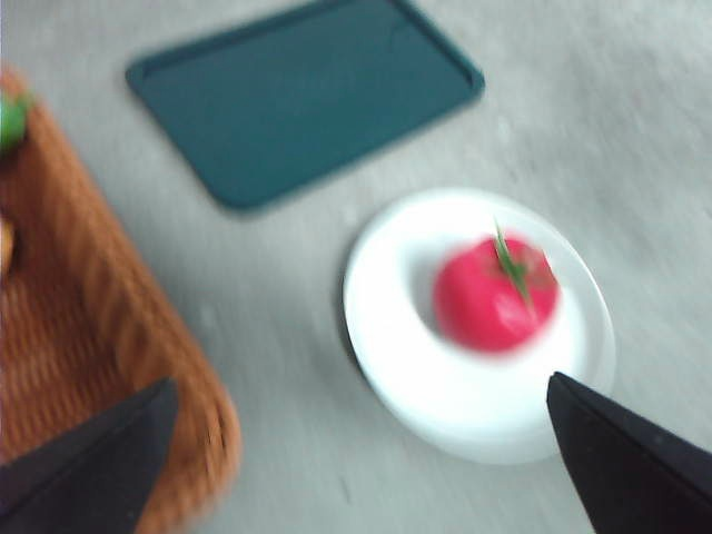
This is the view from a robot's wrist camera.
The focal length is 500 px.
Toward the tomato at (495,292), the plate at (471,403) must move in the image in this vertical direction: up.
Sideways direction for the tray at (90,327) to reach alignment with the gripper, in image terms: right.
In the photo, the tray at (90,327) appears, relative to the tomato at (495,292), more to the left.
Left/right direction to push the plate at (471,403) to the tray at (90,327): left.
